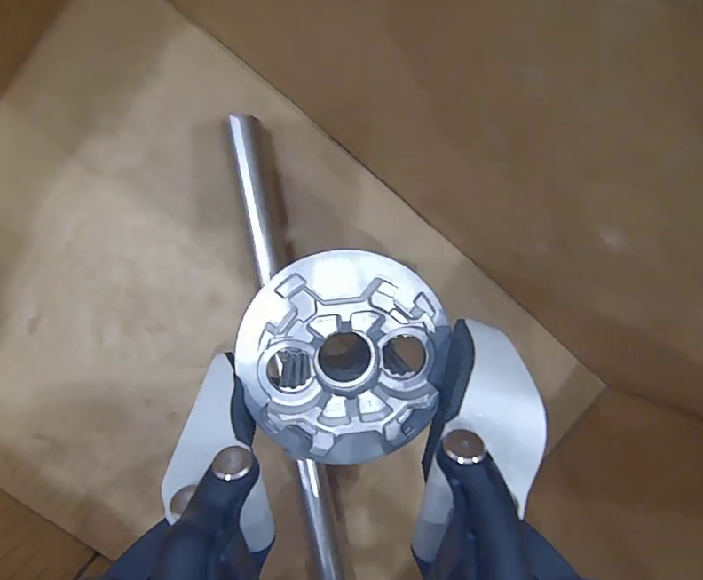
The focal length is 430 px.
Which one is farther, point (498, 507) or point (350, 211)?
point (350, 211)

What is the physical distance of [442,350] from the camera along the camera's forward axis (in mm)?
111

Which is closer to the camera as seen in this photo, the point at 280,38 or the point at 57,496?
the point at 280,38

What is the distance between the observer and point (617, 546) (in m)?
0.14

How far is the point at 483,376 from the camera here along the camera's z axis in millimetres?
93

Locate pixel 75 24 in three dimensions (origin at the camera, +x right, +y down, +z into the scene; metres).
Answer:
(-0.114, -0.108, 0.181)

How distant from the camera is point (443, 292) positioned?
0.642 feet

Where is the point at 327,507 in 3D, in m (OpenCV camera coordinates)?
(-0.012, 0.099, 0.181)

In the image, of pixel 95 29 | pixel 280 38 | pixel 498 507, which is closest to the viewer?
pixel 498 507

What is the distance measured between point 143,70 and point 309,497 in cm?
19.5

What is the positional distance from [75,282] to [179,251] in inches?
1.86

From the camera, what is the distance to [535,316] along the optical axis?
0.637ft

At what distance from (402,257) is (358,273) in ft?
0.27

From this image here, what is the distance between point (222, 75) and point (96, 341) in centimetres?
12.7

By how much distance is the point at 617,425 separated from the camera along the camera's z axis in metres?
0.18

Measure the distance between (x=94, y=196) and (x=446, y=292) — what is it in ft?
0.52

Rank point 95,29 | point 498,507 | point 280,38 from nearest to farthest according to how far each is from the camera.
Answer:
point 498,507 < point 280,38 < point 95,29

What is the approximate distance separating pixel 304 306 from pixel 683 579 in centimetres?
14.4

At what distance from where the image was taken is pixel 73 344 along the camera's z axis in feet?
0.62

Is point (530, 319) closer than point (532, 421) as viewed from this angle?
No

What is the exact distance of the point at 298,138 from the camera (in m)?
0.19

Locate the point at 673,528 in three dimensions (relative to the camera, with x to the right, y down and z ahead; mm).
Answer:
(109, 81, 132)

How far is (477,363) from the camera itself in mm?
95
